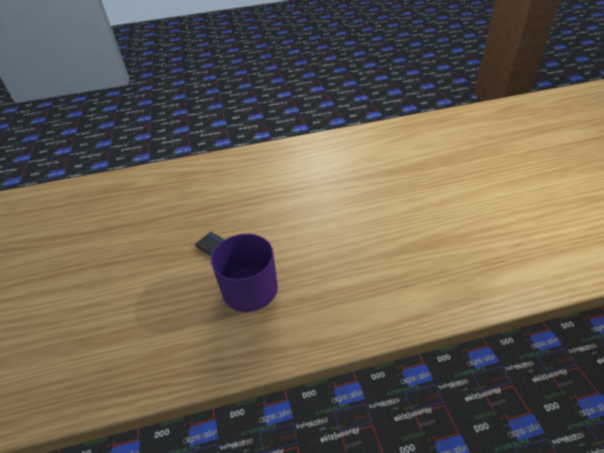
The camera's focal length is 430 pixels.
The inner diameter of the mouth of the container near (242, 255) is 9 centimeters.
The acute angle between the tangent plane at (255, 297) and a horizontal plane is 89 deg.
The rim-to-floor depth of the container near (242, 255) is 7 centimeters.
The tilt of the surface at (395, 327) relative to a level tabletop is 0 deg.
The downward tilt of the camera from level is 43 deg.
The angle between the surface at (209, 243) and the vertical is 90 deg.
